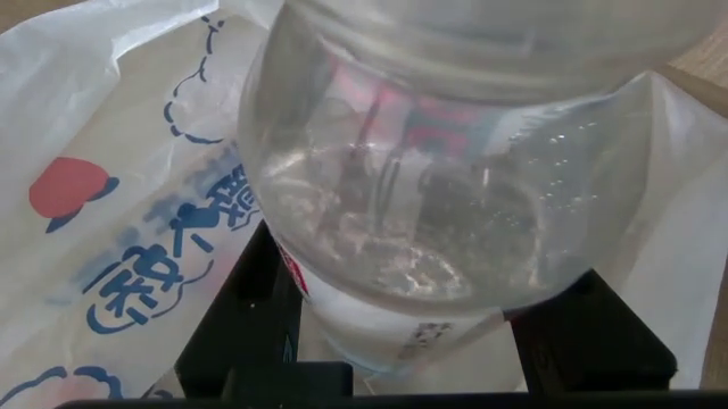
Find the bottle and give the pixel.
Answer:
(432, 194)

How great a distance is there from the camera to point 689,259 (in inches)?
8.12

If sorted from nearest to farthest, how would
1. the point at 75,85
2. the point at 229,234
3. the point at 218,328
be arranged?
the point at 218,328 → the point at 75,85 → the point at 229,234

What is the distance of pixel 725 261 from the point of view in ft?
0.68

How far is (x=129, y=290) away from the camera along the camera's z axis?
0.510ft

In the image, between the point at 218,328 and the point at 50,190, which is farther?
the point at 50,190

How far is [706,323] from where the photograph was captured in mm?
192

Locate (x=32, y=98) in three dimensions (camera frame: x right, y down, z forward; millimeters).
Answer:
(-114, -36, 129)

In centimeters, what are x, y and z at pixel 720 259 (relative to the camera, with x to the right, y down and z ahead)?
(20.2, 3.3, 20.7)

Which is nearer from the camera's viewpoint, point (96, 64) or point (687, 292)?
point (96, 64)

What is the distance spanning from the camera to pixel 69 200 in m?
0.14

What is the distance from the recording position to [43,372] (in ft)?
0.47

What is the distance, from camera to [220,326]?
7.4 cm

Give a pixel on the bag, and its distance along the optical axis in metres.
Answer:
(125, 227), 0.150 metres

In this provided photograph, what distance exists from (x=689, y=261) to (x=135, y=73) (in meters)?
0.29

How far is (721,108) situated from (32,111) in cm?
38.3

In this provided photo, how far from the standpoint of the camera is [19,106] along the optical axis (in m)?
0.13

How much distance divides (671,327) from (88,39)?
294 mm

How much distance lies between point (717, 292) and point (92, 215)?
0.30 metres
